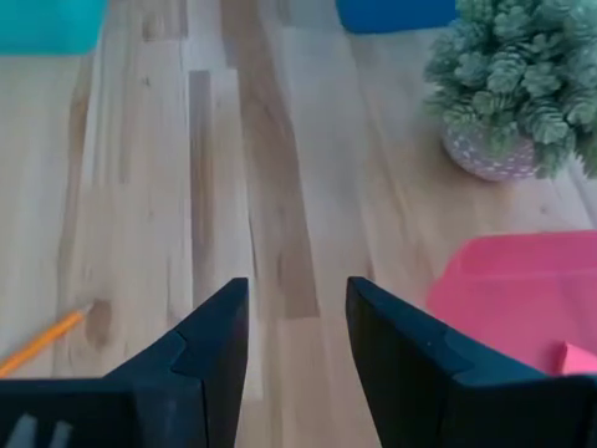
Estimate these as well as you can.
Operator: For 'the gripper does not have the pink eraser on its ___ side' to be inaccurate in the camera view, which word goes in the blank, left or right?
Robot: right
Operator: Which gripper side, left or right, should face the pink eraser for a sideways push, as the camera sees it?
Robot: right
